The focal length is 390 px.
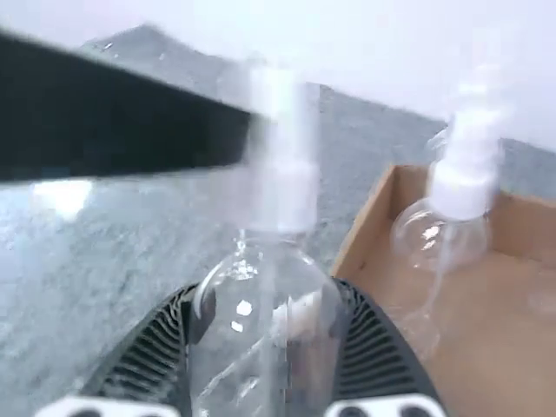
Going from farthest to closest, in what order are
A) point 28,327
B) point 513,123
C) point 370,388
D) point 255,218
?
point 513,123
point 28,327
point 255,218
point 370,388

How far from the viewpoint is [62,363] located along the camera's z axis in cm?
24.5

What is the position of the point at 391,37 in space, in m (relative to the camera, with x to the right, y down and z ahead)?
(0.127, -0.205, 0.471)

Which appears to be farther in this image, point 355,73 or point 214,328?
point 355,73

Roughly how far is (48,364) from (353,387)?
235 mm

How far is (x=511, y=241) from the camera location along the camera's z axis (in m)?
0.30

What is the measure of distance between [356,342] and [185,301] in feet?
0.16

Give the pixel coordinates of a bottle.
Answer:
[254, 291]

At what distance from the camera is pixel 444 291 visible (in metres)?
0.29

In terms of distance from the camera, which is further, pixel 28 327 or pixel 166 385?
pixel 28 327

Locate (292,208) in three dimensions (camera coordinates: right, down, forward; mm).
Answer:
(2, 0, 115)

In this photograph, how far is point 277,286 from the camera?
114 millimetres

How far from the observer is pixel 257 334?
0.11 metres

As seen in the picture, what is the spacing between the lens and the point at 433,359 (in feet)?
0.82

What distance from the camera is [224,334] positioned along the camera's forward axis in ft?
0.35

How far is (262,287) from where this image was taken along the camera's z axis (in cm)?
11.4

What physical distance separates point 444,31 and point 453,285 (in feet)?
0.96

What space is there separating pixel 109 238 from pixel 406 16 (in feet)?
1.28
